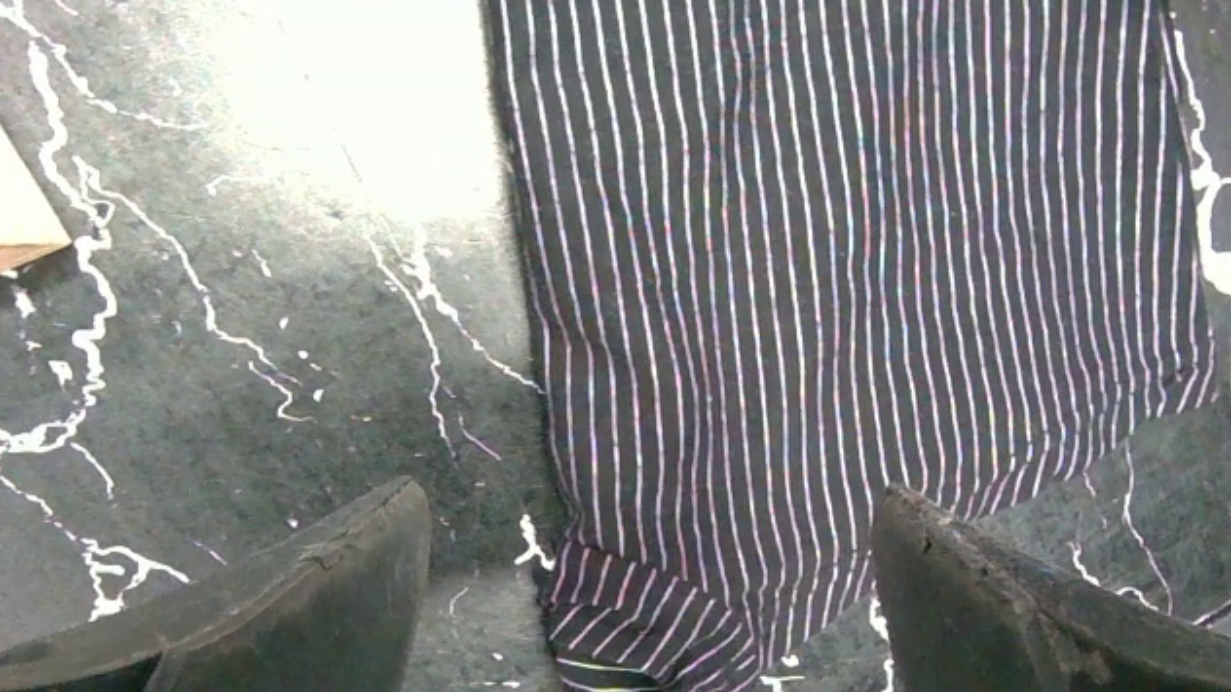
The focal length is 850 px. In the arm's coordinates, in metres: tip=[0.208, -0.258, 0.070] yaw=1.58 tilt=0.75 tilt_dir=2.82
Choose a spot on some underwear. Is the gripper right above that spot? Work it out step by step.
Underwear: at (844, 141)
Where the gripper would land: (583, 437)
Offset right in the image ≈ 0.065 m
Offset up in the image ≈ 0.069 m
Image right, in the arm's axes = (cos(yaw), sin(yaw)) = (cos(1.58), sin(1.58)) = (-0.009, 1.000)
Image up, in the arm's axes = (-sin(yaw), cos(yaw)) = (-1.000, -0.009)
Move = offset right × image right + offset up × image up = 0.065 × (-0.009, 1.000) + 0.069 × (-1.000, -0.009) = (-0.070, 0.064) m
Goal = tip + move = (0.208, -0.258) + (-0.070, 0.064) = (0.138, -0.194) m
Distance to move = √((-0.070)² + 0.064²) = 0.095 m
Lined up (within 0.02 m)? 0.095 ≥ 0.02, so no
